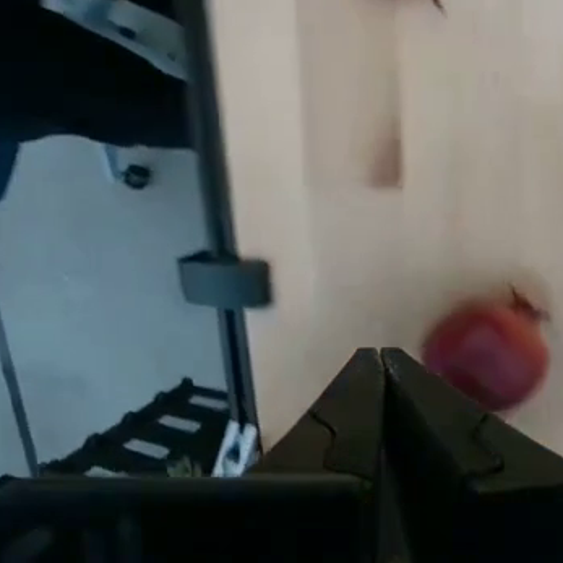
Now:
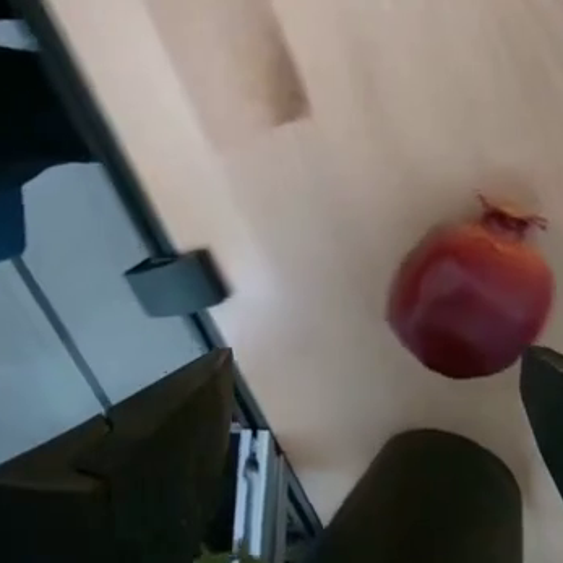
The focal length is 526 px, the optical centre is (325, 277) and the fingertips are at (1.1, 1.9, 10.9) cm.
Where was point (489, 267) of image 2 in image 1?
[513, 339]
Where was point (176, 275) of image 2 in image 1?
[231, 274]
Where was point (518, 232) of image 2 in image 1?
[532, 320]
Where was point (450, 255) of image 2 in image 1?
[488, 324]
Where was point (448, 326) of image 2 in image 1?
[473, 374]
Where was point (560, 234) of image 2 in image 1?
[557, 329]
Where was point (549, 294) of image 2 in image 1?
[543, 370]
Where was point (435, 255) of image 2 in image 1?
[477, 321]
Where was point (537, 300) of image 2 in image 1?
[534, 372]
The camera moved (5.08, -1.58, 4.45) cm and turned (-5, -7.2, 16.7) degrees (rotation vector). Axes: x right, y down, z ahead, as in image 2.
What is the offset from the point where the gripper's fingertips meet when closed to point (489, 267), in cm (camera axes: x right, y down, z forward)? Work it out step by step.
In image 1: (513, 339)
Lens distortion: small
Corrected for the turn = (513, 339) rotated by (5, 7.2, -16.7) degrees = (594, 226)
Disparity in x = 594 - 489 = 105 px
Pixels from centre = 594 - 325 = 269 px
Depth = (focal length * move right - pixels from centre * move ahead) / disparity = (526 * 5.08 - 269 * 4.45) / 105 = (2672.08 - 1197.05) / 105 = 1475.03 / 105 = 14.0 cm
Right of the camera = (x - centre x) * depth / focal length = (489 - 325) * 14.0 / 526 = 4.4 cm
Down from the camera = (y - centre y) * depth / focal length = (267 - 277) * 14.0 / 526 = -0.3 cm
Offset = (right, down, depth) - fingertips = (4.4, -0.3, 14.0) - (1.1, 1.9, 10.9) = (3.3, -2.2, 3.1) cm
Is that point where the fingertips would close? no
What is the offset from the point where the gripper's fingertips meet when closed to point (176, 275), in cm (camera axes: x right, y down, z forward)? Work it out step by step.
In image 1: (231, 274)
Lens distortion: small
Corrected for the turn = (231, 274) rotated by (5, 7.2, -16.7) degrees = (293, 246)
Disparity in x = 293 - 176 = 117 px
Pixels from centre = 293 - 325 = -32 px
Depth = (focal length * move right - pixels from centre * move ahead) / disparity = (526 * 5.08 - (-32) * 4.45) / 117 = (2672.08 - (-142.4)) / 117 = 2814.48 / 117 = 24.1 cm
Right of the camera = (x - centre x) * depth / focal length = (176 - 325) * 24.1 / 526 = -6.8 cm
Down from the camera = (y - centre y) * depth / focal length = (275 - 277) * 24.1 / 526 = -0.1 cm
Offset = (right, down, depth) - fingertips = (-6.8, -0.1, 24.1) - (1.1, 1.9, 10.9) = (-7.9, -2.0, 13.2) cm
Is that point where the fingertips would close? no
